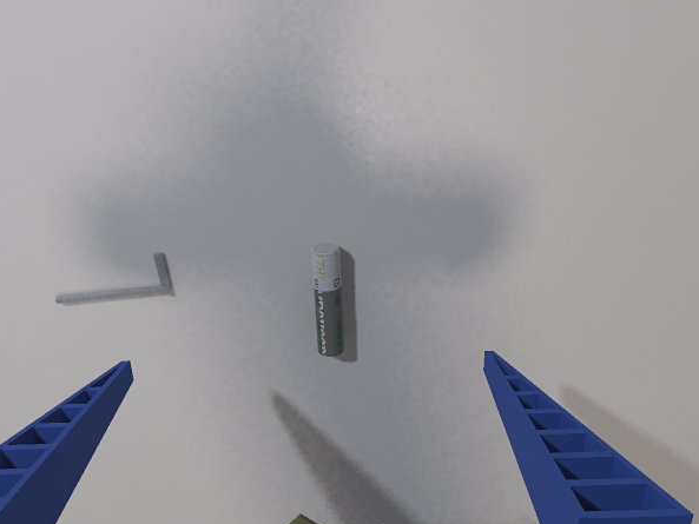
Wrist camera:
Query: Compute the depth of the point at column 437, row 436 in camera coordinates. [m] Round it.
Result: Its depth is about 0.24 m.
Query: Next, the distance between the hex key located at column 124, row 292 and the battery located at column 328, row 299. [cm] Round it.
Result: Around 8 cm, point to point.
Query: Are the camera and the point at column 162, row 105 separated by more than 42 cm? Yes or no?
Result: no
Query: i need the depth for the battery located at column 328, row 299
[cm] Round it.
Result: Looks like 20 cm.
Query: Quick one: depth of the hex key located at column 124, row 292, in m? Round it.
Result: 0.21 m, roughly.
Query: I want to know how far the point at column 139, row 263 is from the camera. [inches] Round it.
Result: Maybe 8 in.
